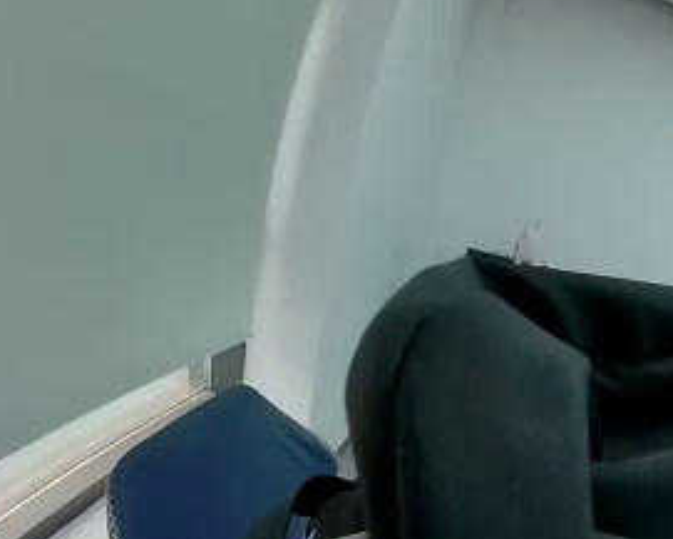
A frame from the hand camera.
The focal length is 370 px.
Operator: i need the depth for the spot at pixel (341, 326)
[feet]
Robot: About 4.1 feet.
Operator: Work out how far the spot at pixel (219, 433) is from the camera's viewpoint. [feet]
Robot: About 1.7 feet.
Operator: I'd like the distance from the camera to the spot at pixel (329, 430). [feet]
Robot: About 4.5 feet.
Operator: From the spot at pixel (329, 430), how far is the spot at pixel (197, 115), in feet?
Robot: About 3.6 feet.
